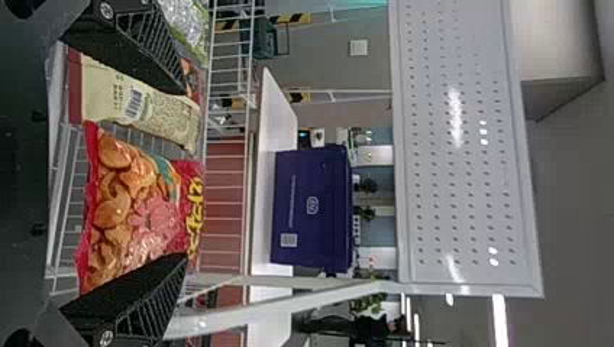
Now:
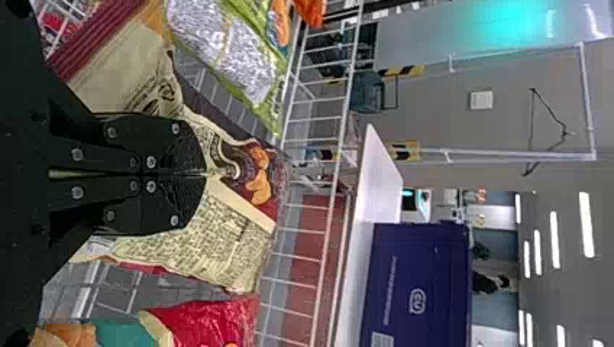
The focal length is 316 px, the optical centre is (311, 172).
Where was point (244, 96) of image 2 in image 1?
[186, 40]
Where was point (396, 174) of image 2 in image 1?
[291, 113]
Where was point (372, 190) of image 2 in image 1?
[272, 125]
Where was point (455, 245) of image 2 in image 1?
[337, 160]
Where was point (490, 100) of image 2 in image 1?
[365, 47]
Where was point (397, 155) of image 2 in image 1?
[291, 98]
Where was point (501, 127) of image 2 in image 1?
[374, 71]
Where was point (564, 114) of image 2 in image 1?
hidden
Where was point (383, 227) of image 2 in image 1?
[282, 154]
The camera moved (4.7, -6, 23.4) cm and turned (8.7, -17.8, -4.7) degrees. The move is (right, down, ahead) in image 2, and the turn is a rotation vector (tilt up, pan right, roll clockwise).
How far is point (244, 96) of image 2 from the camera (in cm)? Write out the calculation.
In image 1: (186, 40)
Lens distortion: small
Corrected for the turn = (186, 40) rotated by (-8.7, 17.8, 4.7) degrees = (301, 95)
Shift in x = 301 - 244 = 57 px
Pixels from centre = 301 - 311 = -10 px
Depth = (focal length * move right - pixels from centre * move ahead) / shift = (316 * 4.7 - (-10) * 23.4) / 57 = (1485.2 - (-234)) / 57 = 1719.2 / 57 = 30.2 cm
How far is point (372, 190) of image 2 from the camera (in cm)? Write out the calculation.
In image 1: (272, 125)
Lens distortion: small
Corrected for the turn = (272, 125) rotated by (-8.7, 17.8, 4.7) degrees = (373, 174)
Shift in y = 174 - 190 = -16 px
Pixels from centre = 174 - 172 = 2 px
Depth = (focal length * move down - pixels from centre * move ahead) / shift = (316 * (-6) - 2 * 23.4) / (-16) = (-1896 - 46.8) / (-16) = -1942.8 / (-16) = 121.4 cm
